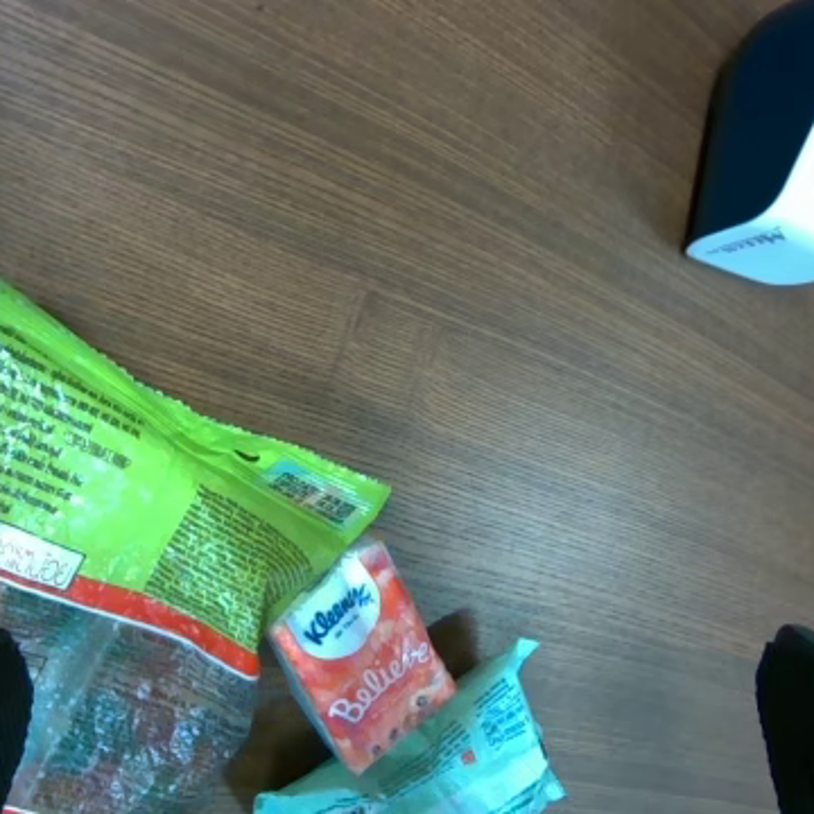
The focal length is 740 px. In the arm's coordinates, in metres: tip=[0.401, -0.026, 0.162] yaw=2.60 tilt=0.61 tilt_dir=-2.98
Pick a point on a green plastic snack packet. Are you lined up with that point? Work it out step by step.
Green plastic snack packet: pixel (111, 527)
Going straight down, the gripper lands at: (178, 489)
Error right in the picture: about -0.018 m
Error up in the picture: about -0.009 m
Picture right, in the arm's axes = (cos(yaw), sin(yaw)) = (cos(2.60), sin(2.60)) = (-0.857, 0.516)
Picture up, in the arm's axes = (-sin(yaw), cos(yaw)) = (-0.516, -0.857)
Move = error right * picture right + error up * picture up = -0.018 * (-0.857, 0.516) + (-0.009) * (-0.516, -0.857) = (0.020, -0.002) m
Goal = tip + move = (0.401, -0.026) + (0.020, -0.002) = (0.421, -0.028) m
Distance to move = sqrt(0.020^2 + (-0.002)^2) = 0.02010 m
Lined up (within 0.02 m)? 0.02010 >= 0.02, so no
